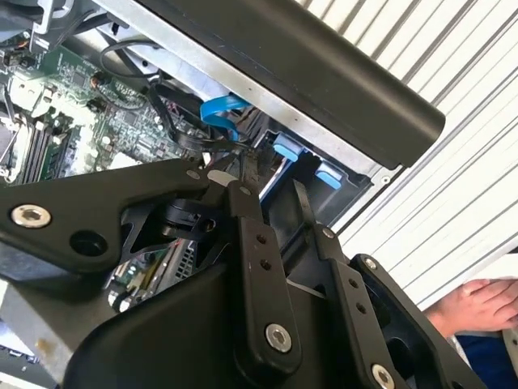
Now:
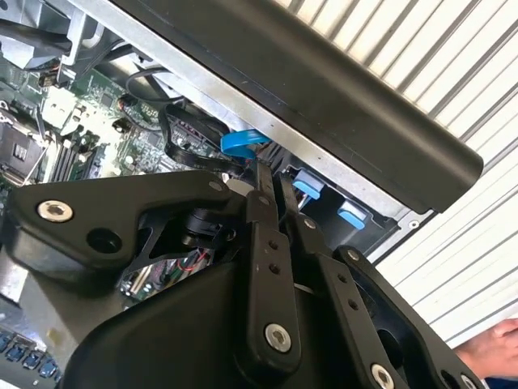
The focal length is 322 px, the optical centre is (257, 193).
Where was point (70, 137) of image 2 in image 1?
[42, 119]
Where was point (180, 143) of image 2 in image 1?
[157, 122]
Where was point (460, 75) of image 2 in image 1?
[426, 45]
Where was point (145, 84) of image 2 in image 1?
[118, 62]
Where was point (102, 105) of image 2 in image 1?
[74, 85]
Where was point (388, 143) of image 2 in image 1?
[359, 102]
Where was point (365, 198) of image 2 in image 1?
[340, 157]
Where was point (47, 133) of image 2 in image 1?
[16, 116]
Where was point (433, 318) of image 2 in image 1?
[408, 282]
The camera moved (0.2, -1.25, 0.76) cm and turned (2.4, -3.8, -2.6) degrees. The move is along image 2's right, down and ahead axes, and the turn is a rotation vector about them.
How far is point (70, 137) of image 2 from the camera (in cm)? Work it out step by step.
In image 1: (42, 119)
Lens distortion: small
Corrected for the turn = (42, 119) rotated by (-2.4, 3.8, 2.6) degrees = (76, 127)
Shift in y = 127 - 137 = -10 px
Pixels from centre = 127 - 193 = -66 px
Depth = (focal length * move down - pixels from centre * move ahead) / shift = (322 * (-1.25) - (-66) * 0.76) / (-10) = (-402.5 - (-50.16)) / (-10) = -352.34 / (-10) = 35.2 cm
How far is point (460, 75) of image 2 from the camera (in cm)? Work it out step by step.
In image 1: (426, 45)
Lens distortion: small
Corrected for the turn = (426, 45) rotated by (-2.4, 3.8, 2.6) degrees = (457, 64)
Shift in y = 64 - 75 = -11 px
Pixels from centre = 64 - 193 = -129 px
Depth = (focal length * move down - pixels from centre * move ahead) / shift = (322 * (-1.25) - (-129) * 0.76) / (-11) = (-402.5 - (-98.04)) / (-11) = -304.46 / (-11) = 27.7 cm
